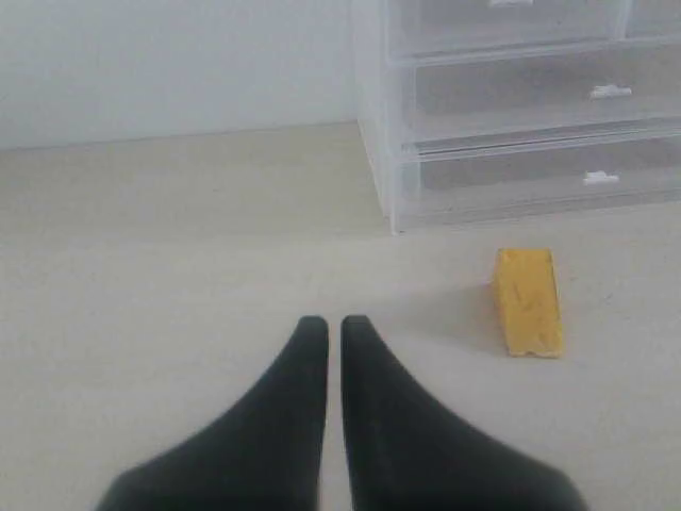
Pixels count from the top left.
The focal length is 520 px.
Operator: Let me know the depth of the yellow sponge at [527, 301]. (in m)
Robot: Approx. 0.351 metres
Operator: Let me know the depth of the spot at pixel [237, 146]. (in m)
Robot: Approx. 0.653 metres
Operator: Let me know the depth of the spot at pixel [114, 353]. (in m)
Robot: Approx. 0.379 metres
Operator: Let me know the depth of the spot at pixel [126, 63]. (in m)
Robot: Approx. 0.615 metres
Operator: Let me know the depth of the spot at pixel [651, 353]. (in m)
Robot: Approx. 0.349 metres
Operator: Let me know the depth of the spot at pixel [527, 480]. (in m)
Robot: Approx. 0.056 metres
